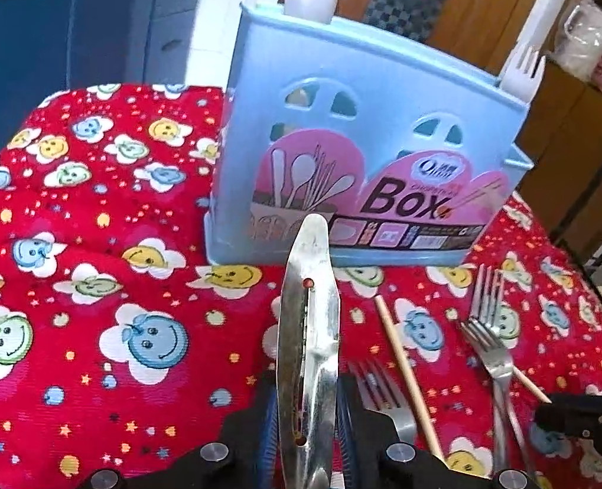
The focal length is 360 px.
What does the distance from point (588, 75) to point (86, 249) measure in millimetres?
1281

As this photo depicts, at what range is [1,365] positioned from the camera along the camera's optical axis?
0.376 ft

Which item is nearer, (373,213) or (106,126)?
(373,213)

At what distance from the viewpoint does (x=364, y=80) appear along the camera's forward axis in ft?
0.457

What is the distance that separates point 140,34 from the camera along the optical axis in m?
0.803

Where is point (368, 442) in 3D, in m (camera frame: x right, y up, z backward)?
(0.016, -0.046, -0.075)

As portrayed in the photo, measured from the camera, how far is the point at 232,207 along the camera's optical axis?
0.591 feet

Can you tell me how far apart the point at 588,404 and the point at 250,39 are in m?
0.255

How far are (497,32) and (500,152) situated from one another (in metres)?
1.326

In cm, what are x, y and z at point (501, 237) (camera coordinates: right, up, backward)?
(19.8, 1.1, -32.4)

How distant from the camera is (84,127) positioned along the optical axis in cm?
27.8

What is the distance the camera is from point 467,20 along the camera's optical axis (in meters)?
1.064

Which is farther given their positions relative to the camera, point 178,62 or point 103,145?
point 178,62

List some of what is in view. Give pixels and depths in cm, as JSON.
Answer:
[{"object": "steel peeler", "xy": [307, 348], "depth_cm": 10.4}, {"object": "blue utensil box", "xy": [365, 131], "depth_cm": 15.7}, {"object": "red tablecloth", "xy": [42, 356], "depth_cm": 12.5}]

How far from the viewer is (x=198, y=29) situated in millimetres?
1185

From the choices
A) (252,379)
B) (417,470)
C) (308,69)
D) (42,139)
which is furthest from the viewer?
(42,139)

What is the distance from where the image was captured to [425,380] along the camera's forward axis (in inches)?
6.93

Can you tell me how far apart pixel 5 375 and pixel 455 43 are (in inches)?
58.34
